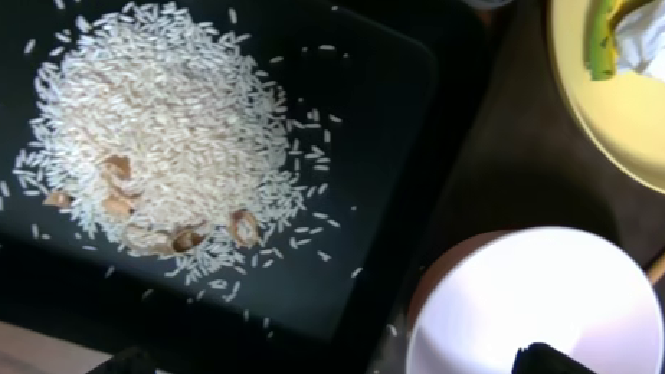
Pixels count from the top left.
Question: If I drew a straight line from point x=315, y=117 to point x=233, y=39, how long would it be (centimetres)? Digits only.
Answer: 5.2

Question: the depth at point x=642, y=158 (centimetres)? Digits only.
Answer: 24.2

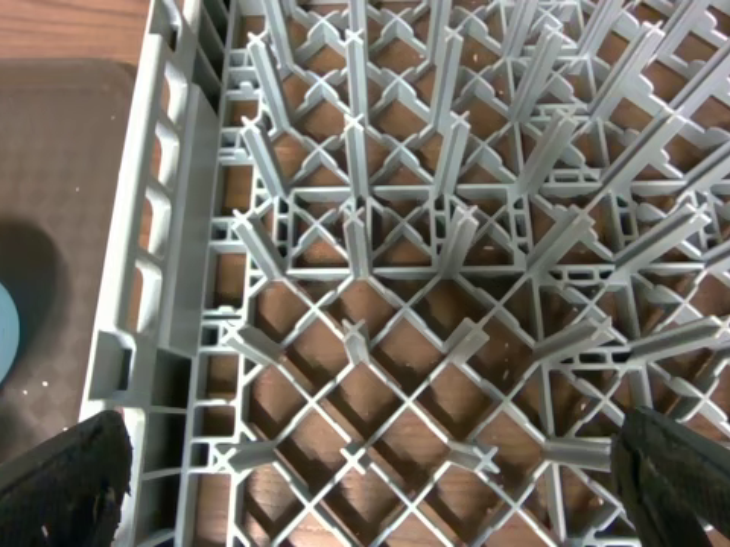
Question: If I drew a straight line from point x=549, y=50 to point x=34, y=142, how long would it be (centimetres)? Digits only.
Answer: 35.2

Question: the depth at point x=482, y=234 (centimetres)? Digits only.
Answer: 30.9

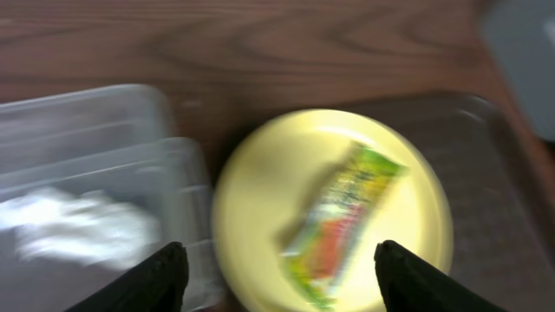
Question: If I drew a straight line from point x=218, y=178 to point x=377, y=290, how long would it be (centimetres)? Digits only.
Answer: 16.2

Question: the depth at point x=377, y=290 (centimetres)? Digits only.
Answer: 22.7

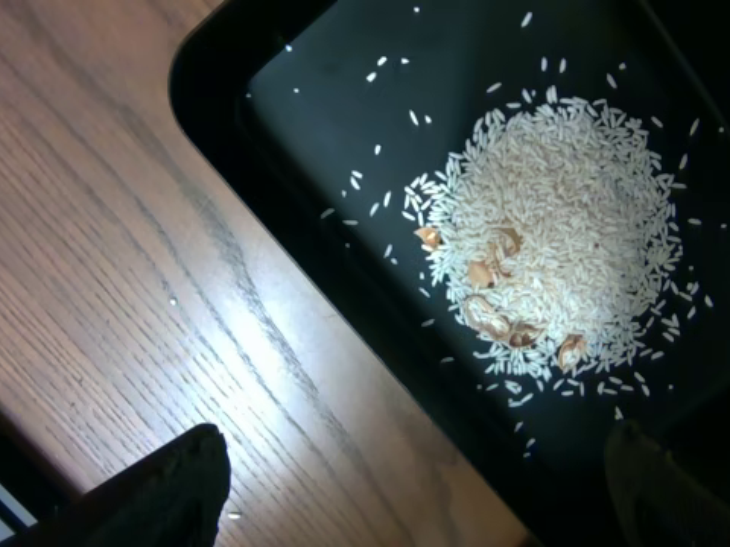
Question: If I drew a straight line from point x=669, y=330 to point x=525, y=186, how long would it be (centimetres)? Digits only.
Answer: 9.9

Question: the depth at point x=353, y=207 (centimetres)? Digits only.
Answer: 22.4

